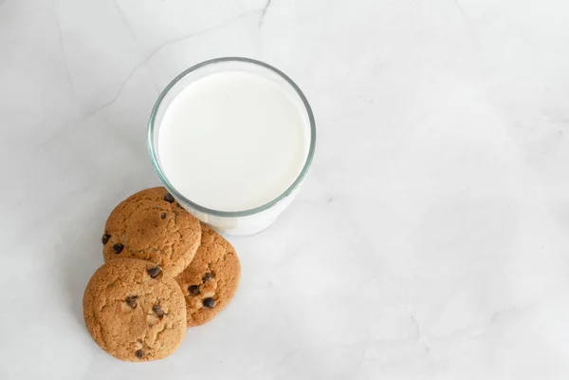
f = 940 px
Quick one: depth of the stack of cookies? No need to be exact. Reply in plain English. Depth: 0.49 m.
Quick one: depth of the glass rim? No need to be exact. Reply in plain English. Depth: 0.47 m.
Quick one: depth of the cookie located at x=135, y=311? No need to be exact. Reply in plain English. Depth: 0.49 m.
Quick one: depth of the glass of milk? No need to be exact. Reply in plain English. Depth: 0.48 m.
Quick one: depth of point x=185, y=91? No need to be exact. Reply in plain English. Depth: 0.49 m.
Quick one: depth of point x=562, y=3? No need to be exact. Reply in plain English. Depth: 0.58 m.
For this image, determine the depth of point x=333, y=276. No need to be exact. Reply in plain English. Its depth is about 0.54 m.
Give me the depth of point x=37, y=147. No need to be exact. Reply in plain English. It's about 0.55 m away.
